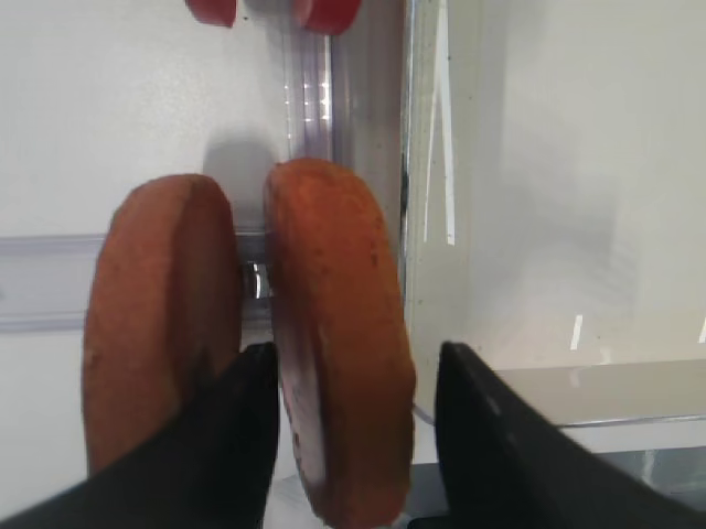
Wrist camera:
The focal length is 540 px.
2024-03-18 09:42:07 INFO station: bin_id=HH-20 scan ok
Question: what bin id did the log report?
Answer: HH-20

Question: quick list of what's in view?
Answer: orange-brown elongated items, red pieces, clear plastic bins, black gripper fingers

Question: distance left right from fingers to the tray at pixel 507,265?
Answer: 5.6 centimetres right.

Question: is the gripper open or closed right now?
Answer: open

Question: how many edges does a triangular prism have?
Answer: nine

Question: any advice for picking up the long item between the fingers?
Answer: Center it between the fingers and close gently across its narrow sides, keeping clear of the item beside it.

Question: What's the remaining forward stroke to the tray at pixel 507,265?
Answer: ~7.9 centimetres.

